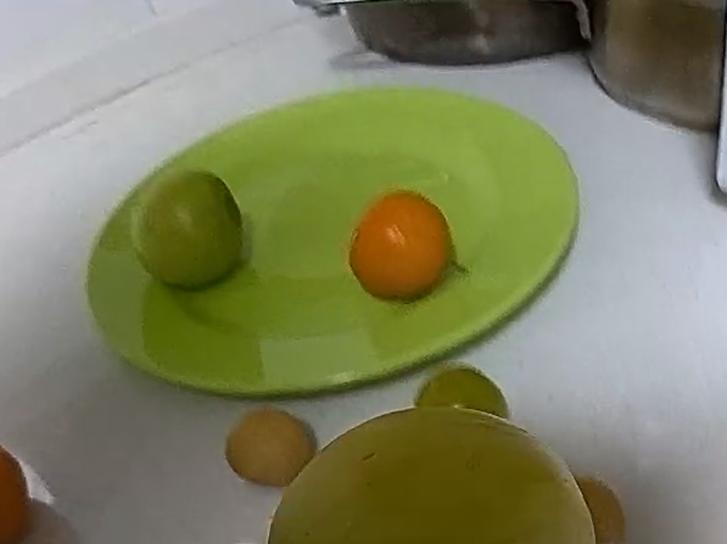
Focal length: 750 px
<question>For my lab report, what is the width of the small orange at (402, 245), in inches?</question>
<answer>Probably around 1.5 inches.</answer>
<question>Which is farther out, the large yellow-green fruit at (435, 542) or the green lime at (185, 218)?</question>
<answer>Looks like the green lime.</answer>
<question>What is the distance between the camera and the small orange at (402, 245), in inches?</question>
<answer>Its depth is about 10.8 inches.</answer>
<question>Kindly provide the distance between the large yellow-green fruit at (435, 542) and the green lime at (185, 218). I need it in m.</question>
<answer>Just about 0.235 meters.</answer>
